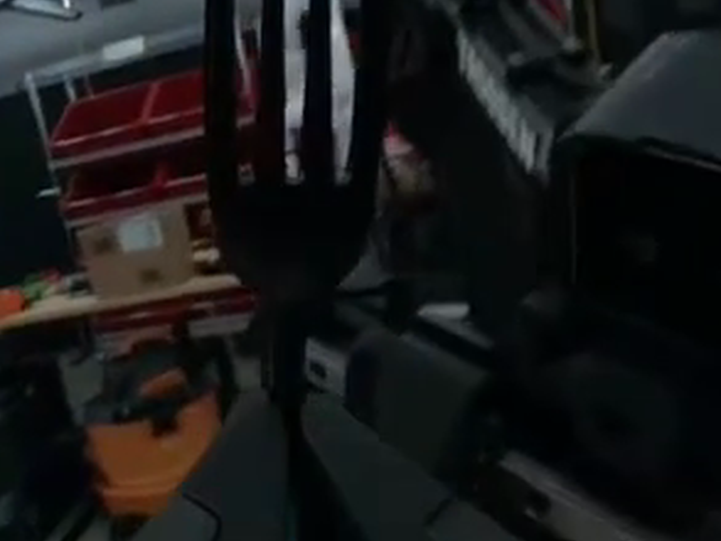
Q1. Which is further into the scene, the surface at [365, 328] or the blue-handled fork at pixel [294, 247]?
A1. surface at [365, 328]

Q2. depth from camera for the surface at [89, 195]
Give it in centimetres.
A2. 352.5

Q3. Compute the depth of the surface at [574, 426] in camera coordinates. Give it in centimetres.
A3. 16.8

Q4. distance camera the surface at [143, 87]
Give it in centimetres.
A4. 375.7

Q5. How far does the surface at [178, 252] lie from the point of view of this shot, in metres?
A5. 2.564

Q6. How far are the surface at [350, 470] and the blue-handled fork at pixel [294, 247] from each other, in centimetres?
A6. 3.1

